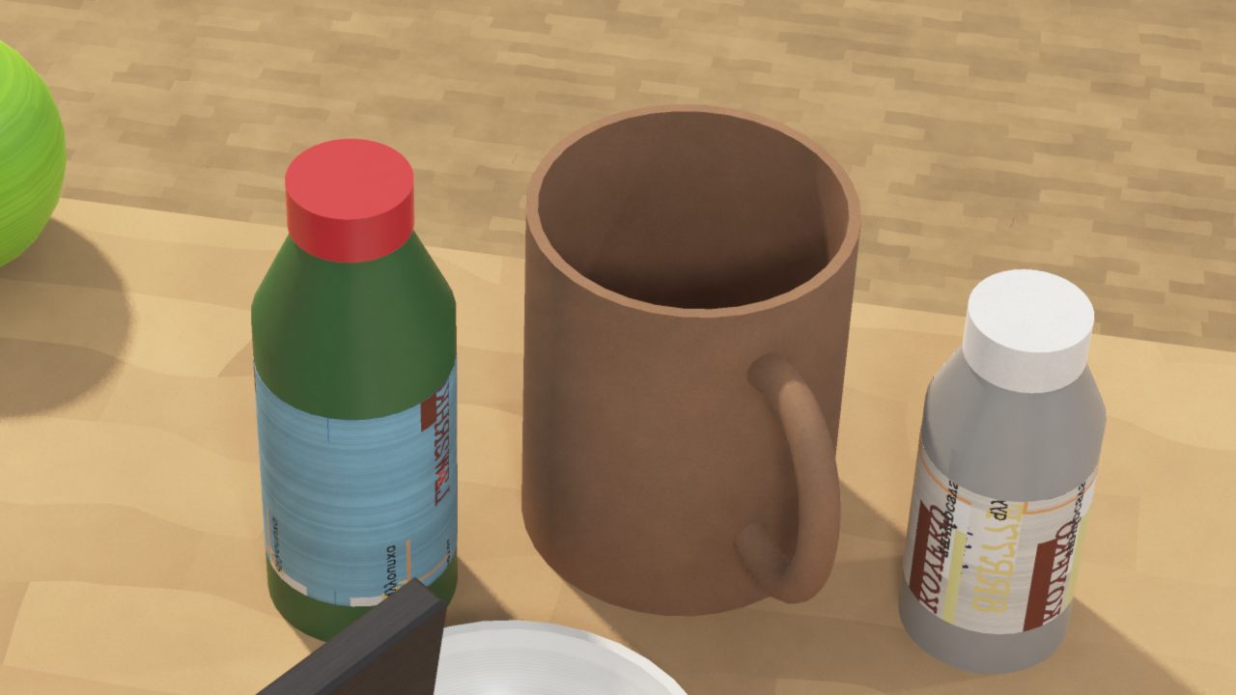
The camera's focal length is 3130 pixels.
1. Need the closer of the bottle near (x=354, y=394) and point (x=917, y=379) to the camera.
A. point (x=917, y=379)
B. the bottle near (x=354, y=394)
B
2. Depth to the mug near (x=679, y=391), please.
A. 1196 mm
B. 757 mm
B
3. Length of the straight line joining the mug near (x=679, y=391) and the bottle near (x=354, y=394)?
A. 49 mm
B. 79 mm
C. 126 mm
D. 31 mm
B
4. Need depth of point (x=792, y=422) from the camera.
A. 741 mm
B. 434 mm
A
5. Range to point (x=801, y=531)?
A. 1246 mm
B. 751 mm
B
